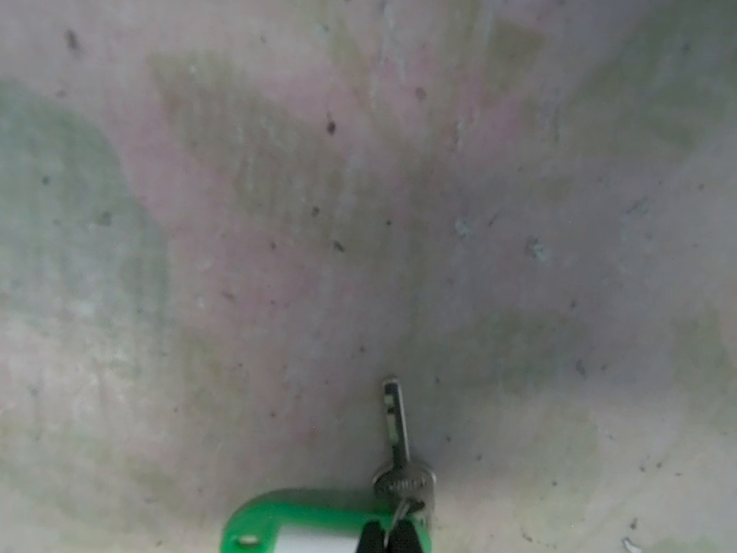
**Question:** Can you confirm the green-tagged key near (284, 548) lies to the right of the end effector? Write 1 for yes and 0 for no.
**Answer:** 0

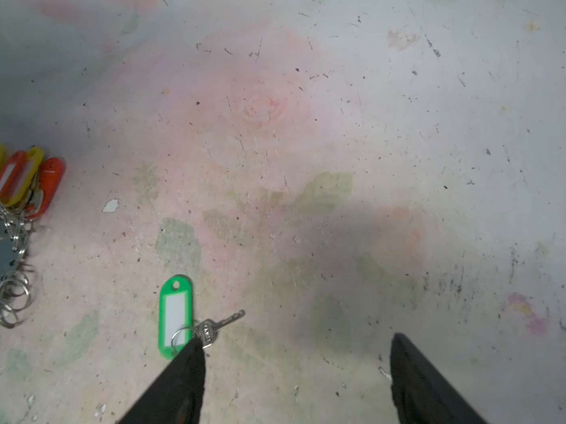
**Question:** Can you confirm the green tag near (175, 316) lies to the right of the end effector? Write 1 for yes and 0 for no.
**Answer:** 0

